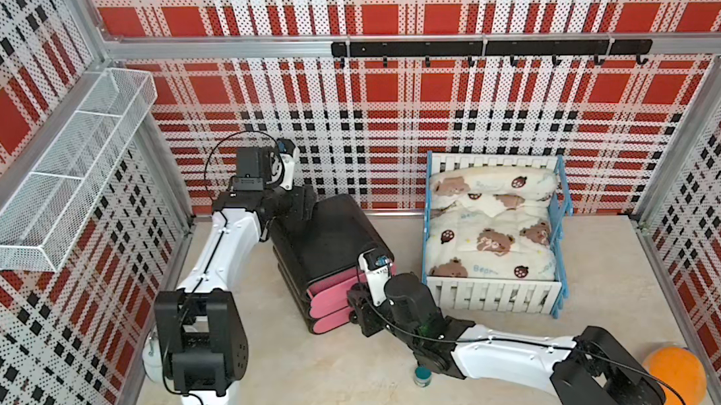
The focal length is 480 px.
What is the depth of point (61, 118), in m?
0.791
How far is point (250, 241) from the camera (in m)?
0.722
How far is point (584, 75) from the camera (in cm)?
99.1
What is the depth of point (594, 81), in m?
0.998
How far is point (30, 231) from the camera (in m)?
0.697
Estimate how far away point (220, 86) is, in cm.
100.9
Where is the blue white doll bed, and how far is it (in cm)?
(497, 226), 108.5 cm
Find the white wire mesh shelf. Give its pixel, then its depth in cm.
(39, 225), 70.8 cm
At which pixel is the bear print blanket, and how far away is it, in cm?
(486, 221), 110.3 cm
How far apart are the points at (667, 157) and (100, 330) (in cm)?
127.5
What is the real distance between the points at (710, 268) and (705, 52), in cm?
43.7
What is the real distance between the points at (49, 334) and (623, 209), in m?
1.280
